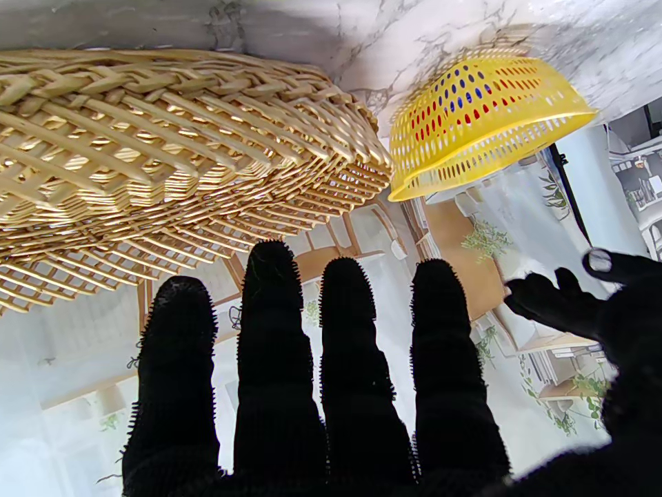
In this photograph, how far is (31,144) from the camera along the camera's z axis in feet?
0.434

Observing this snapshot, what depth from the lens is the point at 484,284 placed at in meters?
1.027

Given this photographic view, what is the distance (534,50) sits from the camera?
30.3 centimetres

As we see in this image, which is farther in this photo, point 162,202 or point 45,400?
point 45,400

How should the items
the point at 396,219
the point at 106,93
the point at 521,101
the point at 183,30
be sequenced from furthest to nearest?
the point at 396,219, the point at 521,101, the point at 183,30, the point at 106,93

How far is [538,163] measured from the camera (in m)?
1.271

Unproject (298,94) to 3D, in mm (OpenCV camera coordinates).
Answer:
(-15, -72, 181)

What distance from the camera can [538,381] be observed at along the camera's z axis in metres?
1.005

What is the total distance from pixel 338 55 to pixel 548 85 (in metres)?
0.172

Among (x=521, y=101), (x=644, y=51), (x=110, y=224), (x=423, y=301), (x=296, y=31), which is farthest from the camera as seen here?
(x=644, y=51)

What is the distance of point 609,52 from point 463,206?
0.772 metres

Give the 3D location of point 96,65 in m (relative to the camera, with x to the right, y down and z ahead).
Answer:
(-0.091, -0.072, 0.156)

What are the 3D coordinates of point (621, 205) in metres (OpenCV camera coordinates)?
(1.421, -0.211, 1.712)

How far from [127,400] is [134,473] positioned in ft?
1.935

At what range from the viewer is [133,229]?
0.320 metres

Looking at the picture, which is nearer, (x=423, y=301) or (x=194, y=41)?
(x=423, y=301)

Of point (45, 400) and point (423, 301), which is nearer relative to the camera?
point (423, 301)

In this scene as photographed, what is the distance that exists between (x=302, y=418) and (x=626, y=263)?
0.914ft

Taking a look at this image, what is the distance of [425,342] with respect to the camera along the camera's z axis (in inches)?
4.48

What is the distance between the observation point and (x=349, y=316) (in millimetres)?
117

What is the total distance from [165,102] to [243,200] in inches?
7.67

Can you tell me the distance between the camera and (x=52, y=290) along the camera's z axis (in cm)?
29.6

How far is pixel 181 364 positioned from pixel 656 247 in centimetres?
248.7
